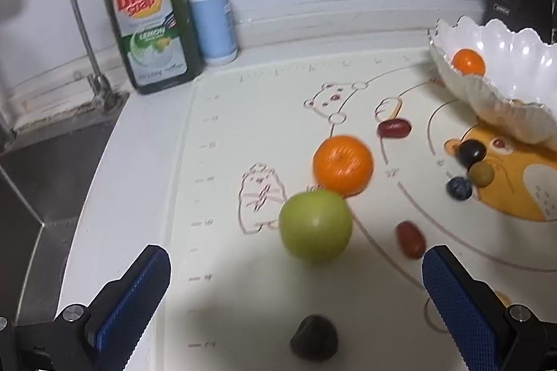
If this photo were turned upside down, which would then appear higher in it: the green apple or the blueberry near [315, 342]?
the blueberry
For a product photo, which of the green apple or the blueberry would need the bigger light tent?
the green apple
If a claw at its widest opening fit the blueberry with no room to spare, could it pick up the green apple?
no
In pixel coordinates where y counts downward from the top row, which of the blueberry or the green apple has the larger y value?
the blueberry
